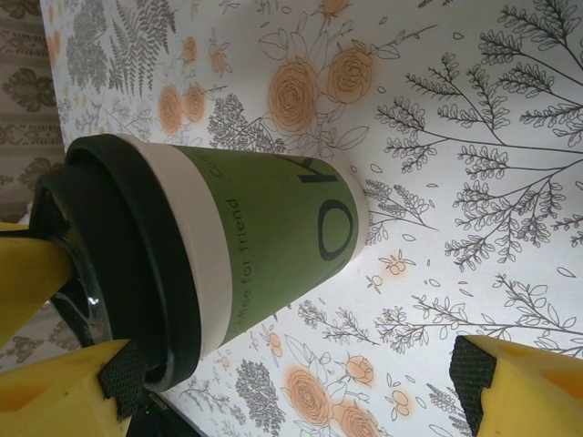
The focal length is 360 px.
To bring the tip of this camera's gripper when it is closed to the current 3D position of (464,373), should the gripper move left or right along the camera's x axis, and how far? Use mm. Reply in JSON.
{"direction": "right", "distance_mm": 42}

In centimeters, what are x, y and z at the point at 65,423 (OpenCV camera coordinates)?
(-4.2, 3.7, 6.4)

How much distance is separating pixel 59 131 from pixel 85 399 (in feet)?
2.214

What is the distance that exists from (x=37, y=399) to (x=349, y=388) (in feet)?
0.598

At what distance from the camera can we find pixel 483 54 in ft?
0.442

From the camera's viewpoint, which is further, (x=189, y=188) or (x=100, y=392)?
(x=189, y=188)

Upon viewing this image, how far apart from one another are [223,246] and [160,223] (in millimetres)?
21

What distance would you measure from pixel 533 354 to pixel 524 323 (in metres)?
0.076

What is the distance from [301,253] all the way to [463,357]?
6.7cm

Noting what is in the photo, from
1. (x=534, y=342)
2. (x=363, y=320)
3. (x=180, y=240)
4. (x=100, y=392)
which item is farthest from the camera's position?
(x=363, y=320)

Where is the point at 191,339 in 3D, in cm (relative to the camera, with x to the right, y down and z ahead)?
(-2.9, 3.4, 10.1)

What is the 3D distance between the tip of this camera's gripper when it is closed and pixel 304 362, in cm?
15.6

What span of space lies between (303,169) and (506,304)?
0.101m

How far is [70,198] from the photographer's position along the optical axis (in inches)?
3.77

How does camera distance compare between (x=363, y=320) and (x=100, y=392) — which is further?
(x=363, y=320)

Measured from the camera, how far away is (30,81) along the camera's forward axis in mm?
572

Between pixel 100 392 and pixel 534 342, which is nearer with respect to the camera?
pixel 100 392

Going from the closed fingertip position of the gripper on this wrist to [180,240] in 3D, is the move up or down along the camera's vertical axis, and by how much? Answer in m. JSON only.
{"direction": "up", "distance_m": 0.029}

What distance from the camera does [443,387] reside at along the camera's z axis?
16.9 cm

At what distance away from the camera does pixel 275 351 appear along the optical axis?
257 mm

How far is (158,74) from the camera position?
311 mm

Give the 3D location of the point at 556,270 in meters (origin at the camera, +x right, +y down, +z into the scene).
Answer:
(0.097, 0.019, 0.130)

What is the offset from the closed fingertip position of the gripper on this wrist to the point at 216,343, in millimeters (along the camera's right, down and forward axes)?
(-27, 5, 23)

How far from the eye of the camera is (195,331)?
0.101 m

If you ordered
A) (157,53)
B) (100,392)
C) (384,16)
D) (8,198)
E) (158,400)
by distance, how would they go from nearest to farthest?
(100,392), (384,16), (157,53), (158,400), (8,198)

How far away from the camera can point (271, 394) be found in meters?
0.270

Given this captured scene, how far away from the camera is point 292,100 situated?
0.206 metres
